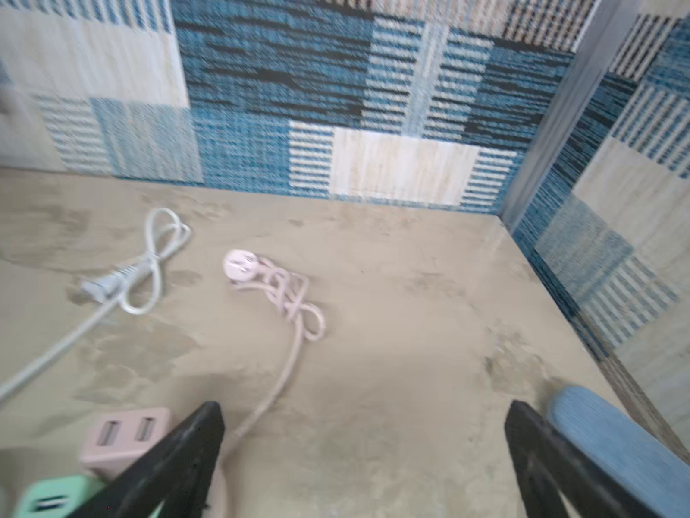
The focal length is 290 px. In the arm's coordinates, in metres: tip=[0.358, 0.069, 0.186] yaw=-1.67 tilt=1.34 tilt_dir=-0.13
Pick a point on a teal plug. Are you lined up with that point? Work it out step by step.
Teal plug: at (51, 499)
Where the gripper would land if it went straight down: below the image
Gap right in the image ≈ -0.139 m
Gap up in the image ≈ -0.001 m
Image right, in the arm's axes = (cos(yaw), sin(yaw)) = (cos(-1.67), sin(-1.67)) = (-0.099, -0.995)
Image up, in the arm's axes = (-sin(yaw), cos(yaw)) = (0.995, -0.099)
Move = gap right × image right + gap up × image up = -0.139 × (-0.099, -0.995) + (-0.001) × (0.995, -0.099) = (0.013, 0.138) m
Goal = tip + move = (0.358, 0.069) + (0.013, 0.138) = (0.371, 0.207) m
Length of the move = √(0.013² + 0.138²) = 0.139 m
Lined up (within 0.02 m)? 0.139 ≥ 0.02, so no
